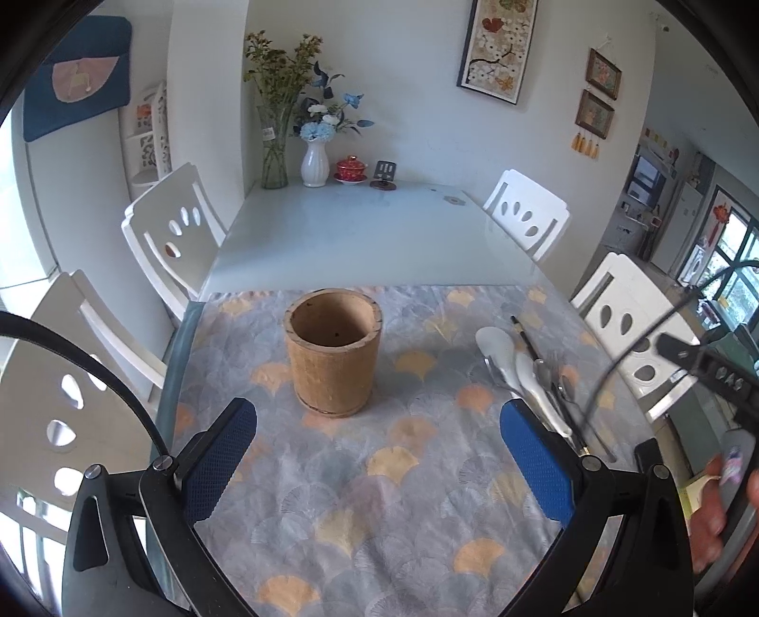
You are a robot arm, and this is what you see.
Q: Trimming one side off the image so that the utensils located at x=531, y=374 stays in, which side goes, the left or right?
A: left
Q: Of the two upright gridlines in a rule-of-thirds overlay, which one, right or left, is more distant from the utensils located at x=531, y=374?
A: left
